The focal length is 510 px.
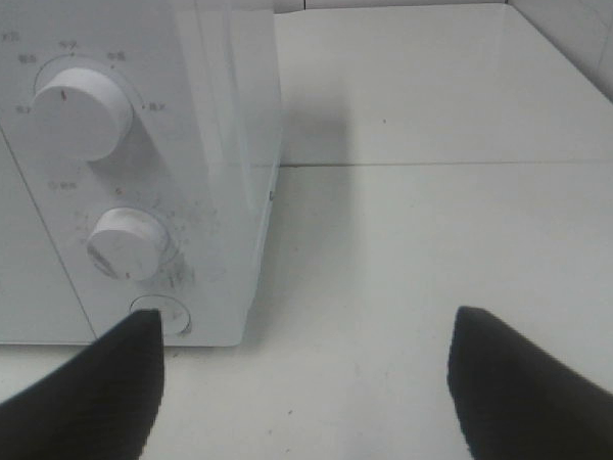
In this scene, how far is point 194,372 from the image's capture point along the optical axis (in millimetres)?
330

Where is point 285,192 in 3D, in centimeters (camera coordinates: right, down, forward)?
(-2.0, -3.6, 49.2)

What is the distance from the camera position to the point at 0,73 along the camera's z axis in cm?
21.7

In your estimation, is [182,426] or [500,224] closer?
[182,426]

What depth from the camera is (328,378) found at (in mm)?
321

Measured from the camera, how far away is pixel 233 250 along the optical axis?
0.972 ft

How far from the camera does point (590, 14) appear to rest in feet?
2.183

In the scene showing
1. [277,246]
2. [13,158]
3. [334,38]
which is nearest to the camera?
[13,158]

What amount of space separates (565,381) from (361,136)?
0.506 metres

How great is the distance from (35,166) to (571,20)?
29.02 inches

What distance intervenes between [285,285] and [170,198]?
0.514 ft

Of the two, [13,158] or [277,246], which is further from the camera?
[277,246]

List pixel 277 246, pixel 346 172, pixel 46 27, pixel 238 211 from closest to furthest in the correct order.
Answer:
pixel 46 27, pixel 238 211, pixel 277 246, pixel 346 172

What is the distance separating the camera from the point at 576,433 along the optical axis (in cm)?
7.2

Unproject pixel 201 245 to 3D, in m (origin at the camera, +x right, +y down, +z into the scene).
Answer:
(-0.056, 0.008, 0.272)

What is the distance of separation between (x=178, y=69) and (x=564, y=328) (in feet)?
0.967

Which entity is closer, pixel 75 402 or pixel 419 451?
pixel 75 402

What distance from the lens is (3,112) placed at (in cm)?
22.9

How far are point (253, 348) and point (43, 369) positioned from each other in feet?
0.447

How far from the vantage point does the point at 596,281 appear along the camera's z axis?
382 mm

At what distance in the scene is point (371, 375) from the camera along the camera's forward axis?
322 millimetres

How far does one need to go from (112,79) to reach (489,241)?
320mm

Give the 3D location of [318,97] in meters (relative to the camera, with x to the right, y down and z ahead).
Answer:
(0.015, -0.174, 0.663)
